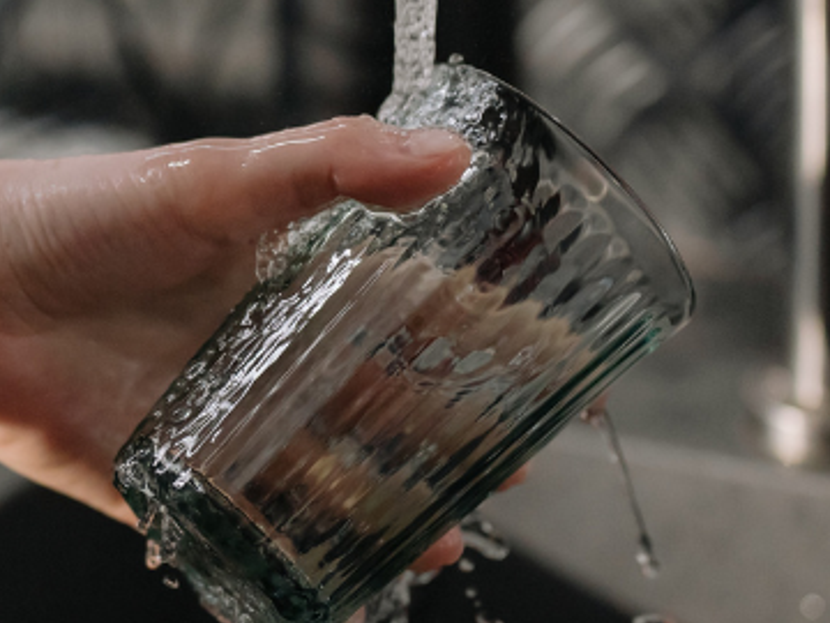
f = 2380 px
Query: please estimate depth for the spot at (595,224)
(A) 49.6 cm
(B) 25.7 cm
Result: A
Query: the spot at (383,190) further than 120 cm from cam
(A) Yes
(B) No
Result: B
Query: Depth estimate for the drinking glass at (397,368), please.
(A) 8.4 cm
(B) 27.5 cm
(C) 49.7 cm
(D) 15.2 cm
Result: C
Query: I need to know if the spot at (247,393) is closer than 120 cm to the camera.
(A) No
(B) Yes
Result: B
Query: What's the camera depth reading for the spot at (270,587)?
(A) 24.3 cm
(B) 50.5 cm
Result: B
